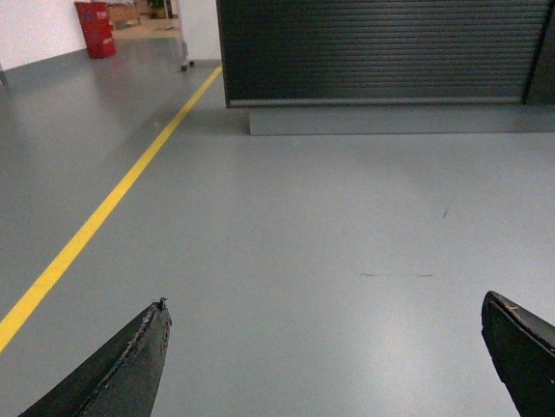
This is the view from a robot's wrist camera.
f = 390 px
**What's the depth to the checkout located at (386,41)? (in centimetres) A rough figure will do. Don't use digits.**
One hundred sixty-three centimetres.

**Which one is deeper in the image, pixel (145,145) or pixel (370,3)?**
Pixel (145,145).

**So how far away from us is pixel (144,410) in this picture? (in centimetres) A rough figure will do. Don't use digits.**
Nine centimetres.

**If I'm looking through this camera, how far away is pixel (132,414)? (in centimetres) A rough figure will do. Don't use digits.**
Eight centimetres.

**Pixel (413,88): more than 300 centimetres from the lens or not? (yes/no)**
No.

